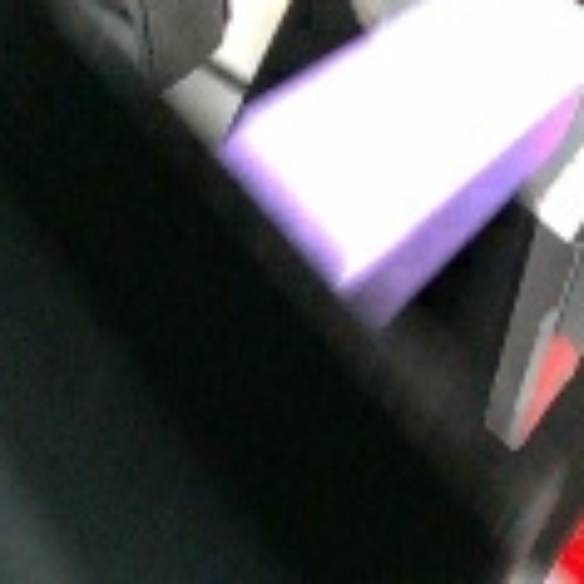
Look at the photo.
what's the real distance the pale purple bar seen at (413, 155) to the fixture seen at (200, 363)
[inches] 1.9 in
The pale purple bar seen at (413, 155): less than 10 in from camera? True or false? True
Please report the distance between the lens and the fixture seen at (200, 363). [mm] 115 mm
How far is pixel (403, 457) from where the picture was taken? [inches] 3.4 in
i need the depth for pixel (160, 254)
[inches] 4.5 in
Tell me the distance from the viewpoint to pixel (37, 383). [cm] 11.1 cm
